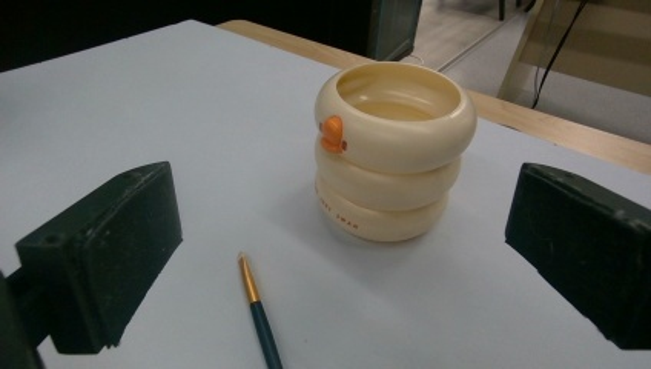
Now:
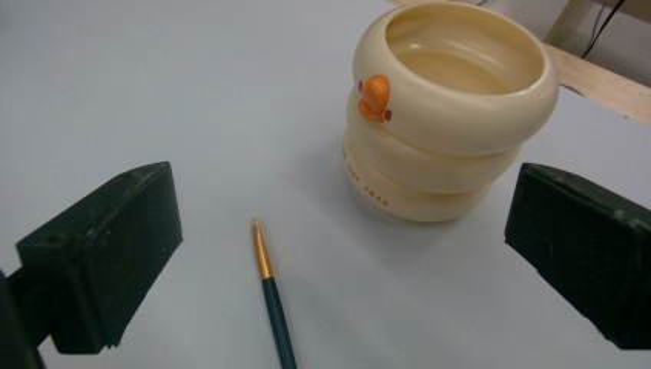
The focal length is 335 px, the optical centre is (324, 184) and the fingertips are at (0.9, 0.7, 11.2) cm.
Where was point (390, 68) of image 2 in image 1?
[342, 110]
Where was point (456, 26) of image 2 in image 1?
[395, 80]
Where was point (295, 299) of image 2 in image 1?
[281, 318]
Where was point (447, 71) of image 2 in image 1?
[394, 115]
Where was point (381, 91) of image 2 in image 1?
[336, 127]
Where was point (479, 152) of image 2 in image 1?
[423, 167]
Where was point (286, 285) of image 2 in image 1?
[272, 307]
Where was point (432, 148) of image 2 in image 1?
[384, 168]
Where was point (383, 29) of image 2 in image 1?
[334, 84]
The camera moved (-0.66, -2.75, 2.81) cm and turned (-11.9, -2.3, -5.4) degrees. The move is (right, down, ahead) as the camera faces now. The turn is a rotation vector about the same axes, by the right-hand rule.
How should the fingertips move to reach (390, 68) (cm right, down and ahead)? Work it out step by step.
In image 1: (342, 110)
Lens distortion: small
Without the rotation = (342, 110) rotated by (11.9, 2.3, 5.4) degrees = (368, 35)
Disparity in y = 35 − 68 = -33 px
Pixels from centre = 35 − 184 = -149 px
Depth = (focal length × move down − pixels from centre × move ahead) ÷ disparity = (335 × (-2.75) − (-149) × 2.81) ÷ (-33) = (-921.25 − (-418.69)) ÷ (-33) = -502.56 ÷ (-33) = 15.2 cm
Right of the camera = (x − centre x) × depth ÷ focal length = (390 − 324) × 15.2 ÷ 335 = 3.0 cm
Down from the camera = (y − centre y) × depth ÷ focal length = (68 − 184) × 15.2 ÷ 335 = -5.3 cm
Offset = (right, down, depth) − fingertips = (3.0, -5.3, 15.2) − (0.9, 0.7, 11.2) = (2.1, -6.0, 4.0) cm
Would the fingertips close on that exact spot? no
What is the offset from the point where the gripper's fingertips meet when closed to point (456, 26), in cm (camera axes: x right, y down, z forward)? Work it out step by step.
In image 1: (395, 80)
Lens distortion: small
Without the rotation = (395, 80) rotated by (11.9, 2.3, 5.4) degrees = (430, 5)
Disparity in x = 430 − 456 = -26 px
Pixels from centre = 430 − 324 = 106 px
Depth = (focal length × move right − pixels from centre × move ahead) ÷ disparity = (335 × (-0.66) − 106 × 2.81) ÷ (-26) = (-221.1 − 297.86) ÷ (-26) = -518.96 ÷ (-26) = 20.0 cm
Right of the camera = (x − centre x) × depth ÷ focal length = (456 − 324) × 20.0 ÷ 335 = 7.9 cm
Down from the camera = (y − centre y) × depth ÷ focal length = (26 − 184) × 20.0 ÷ 335 = -9.4 cm
Offset = (right, down, depth) − fingertips = (7.9, -9.4, 20.0) − (0.9, 0.7, 11.2) = (7.0, -10.1, 8.8) cm
Would the fingertips close on that exact spot? no
